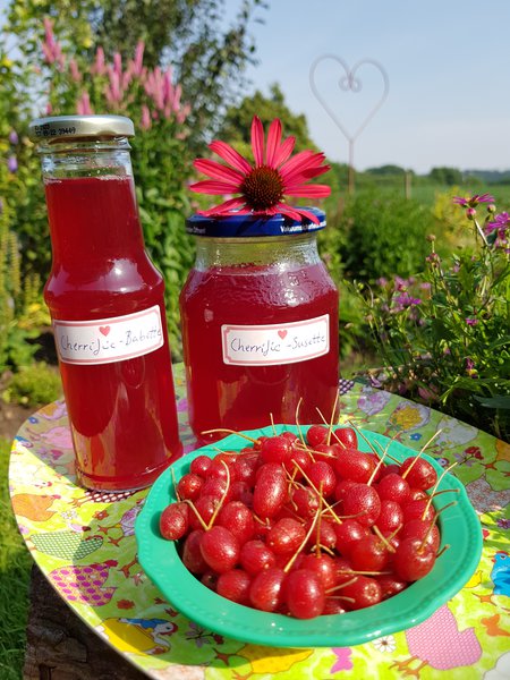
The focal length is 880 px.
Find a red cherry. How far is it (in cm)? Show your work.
Location: (270, 491)
Opposite edges: (263, 517), (273, 462)
Span in pixels = sqrt((273 - 263)^2 + (517 - 462)^2) = 56 px
True span: about 2.4 cm
Distance = focal length * true span / span in pixels = 880 * 2.4 / 56 = 37.7 cm
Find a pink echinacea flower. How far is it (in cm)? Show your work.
Location: (262, 176)
Opposite edges: (190, 185), (329, 169)
Span in pixels = sqrt((329 - 190)^2 + (185 - 169)^2) = 140 px
True span: about 7.5 cm
Distance = focal length * true span / span in pixels = 880 * 7.5 / 140 = 47.1 cm
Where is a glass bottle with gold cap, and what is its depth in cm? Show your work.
Location: (105, 306)
Opposite edges: (78, 116), (133, 486)
Span in pixels = sqrt((133 - 78)^2 + (486 - 116)^2) = 374 px
True span: about 19.4 cm
Distance = focal length * true span / span in pixels = 880 * 19.4 / 374 = 45.6 cm
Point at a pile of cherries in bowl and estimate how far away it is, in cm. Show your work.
Location: (305, 523)
Opposite edges: (160, 523), (436, 523)
Span in pixels = 436 - 160 = 276 px
True span: about 11.9 cm
Distance = focal length * true span / span in pixels = 880 * 11.9 / 276 = 37.9 cm
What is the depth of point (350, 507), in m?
0.381
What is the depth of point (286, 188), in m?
0.473
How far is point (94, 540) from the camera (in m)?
0.455
